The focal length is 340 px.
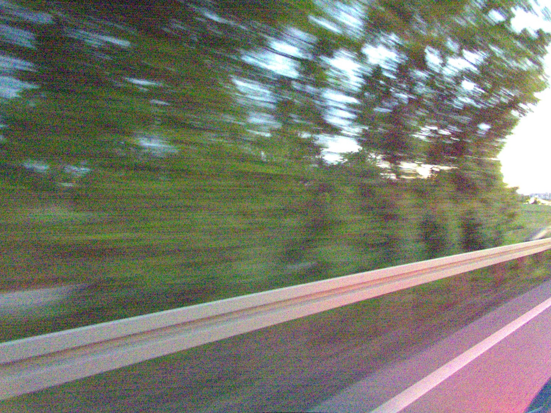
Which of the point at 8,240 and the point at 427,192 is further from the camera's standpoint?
the point at 427,192

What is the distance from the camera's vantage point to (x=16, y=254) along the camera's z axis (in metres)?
3.76

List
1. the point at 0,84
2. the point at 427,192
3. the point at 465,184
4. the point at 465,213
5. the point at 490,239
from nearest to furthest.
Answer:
the point at 0,84 → the point at 427,192 → the point at 465,213 → the point at 465,184 → the point at 490,239

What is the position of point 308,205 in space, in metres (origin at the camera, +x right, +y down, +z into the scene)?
(0.71, -0.01, 7.25)

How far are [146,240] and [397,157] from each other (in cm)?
806

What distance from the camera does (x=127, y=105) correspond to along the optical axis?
4235 millimetres

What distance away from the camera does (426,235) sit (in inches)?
369

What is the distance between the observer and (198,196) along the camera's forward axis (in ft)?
17.8

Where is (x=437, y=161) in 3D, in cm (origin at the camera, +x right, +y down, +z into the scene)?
(509, -136, 1047)

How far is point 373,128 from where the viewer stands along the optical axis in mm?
7577

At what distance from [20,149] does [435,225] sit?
9.07 meters

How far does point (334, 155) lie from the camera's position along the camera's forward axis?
23.7 feet

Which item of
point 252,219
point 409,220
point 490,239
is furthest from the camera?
point 490,239

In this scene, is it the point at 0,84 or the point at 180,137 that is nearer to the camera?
the point at 0,84

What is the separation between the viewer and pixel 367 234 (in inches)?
317

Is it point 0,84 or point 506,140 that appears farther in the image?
point 506,140

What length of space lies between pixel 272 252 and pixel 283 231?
49 centimetres

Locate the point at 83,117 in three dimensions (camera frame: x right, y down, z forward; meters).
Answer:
(-2.26, -1.01, 4.14)

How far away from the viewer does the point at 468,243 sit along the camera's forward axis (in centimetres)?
1216

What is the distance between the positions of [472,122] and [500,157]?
1788 mm

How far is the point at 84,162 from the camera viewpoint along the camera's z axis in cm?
420

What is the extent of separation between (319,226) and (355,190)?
1.14 metres

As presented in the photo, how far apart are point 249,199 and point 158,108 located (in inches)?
87.7
